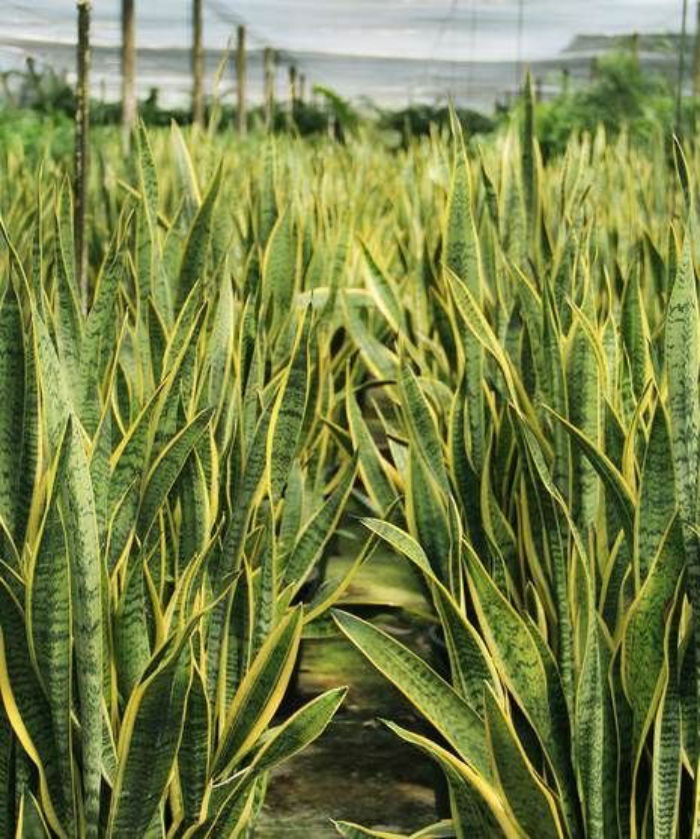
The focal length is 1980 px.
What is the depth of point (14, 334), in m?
3.035
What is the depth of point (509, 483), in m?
3.914
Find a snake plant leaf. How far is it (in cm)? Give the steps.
Pixel: (684, 384)
Edge pixels: (687, 239), (687, 519)
Size in the image = 519 - 239 = 280 px
Real size ~ 40.7 cm
Depth = focal length * real size / size in the image = 1980 * 40.7 / 280 = 287.8 cm
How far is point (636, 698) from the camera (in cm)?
287.0
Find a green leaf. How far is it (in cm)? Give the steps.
Pixel: (422, 689)
Edge pixels: (334, 611), (490, 770)
Size in the image = sqrt((490 - 334)**2 + (770 - 611)**2) = 223 px
Real size ~ 33.0 cm
Depth = focal length * real size / size in the image = 1980 * 33.0 / 223 = 293.0 cm
